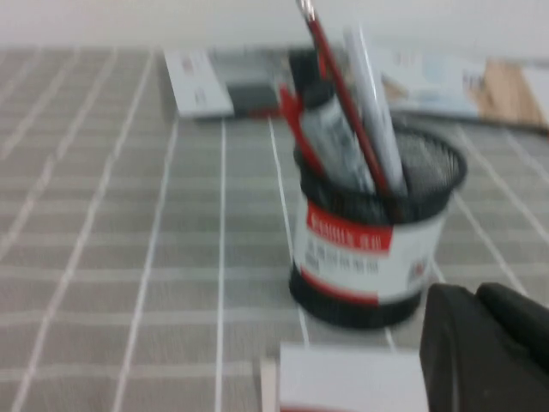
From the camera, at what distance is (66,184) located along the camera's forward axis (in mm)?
426

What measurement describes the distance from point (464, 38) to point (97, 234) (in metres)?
0.60

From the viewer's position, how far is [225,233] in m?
0.38

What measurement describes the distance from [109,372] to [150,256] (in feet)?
0.32

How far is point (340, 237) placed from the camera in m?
0.27

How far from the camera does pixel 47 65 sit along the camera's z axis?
0.66 metres

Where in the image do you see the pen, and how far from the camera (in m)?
(343, 95), 0.264 m

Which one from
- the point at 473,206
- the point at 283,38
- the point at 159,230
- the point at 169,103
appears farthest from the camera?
the point at 283,38

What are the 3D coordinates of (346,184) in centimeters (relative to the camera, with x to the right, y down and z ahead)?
(3.9, -1.5, 26.0)

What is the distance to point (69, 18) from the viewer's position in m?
0.70

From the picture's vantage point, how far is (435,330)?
0.351 ft

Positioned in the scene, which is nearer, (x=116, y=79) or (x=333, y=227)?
(x=333, y=227)

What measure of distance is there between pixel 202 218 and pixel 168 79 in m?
0.30

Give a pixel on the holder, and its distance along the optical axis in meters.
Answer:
(369, 258), 0.272 meters

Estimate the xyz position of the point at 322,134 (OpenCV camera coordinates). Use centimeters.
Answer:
(2.5, -3.7, 24.4)

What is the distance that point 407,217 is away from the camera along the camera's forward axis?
0.840 ft

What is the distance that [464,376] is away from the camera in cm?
7.5

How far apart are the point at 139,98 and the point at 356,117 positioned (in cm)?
36.0

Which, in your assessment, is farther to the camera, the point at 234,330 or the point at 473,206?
the point at 473,206
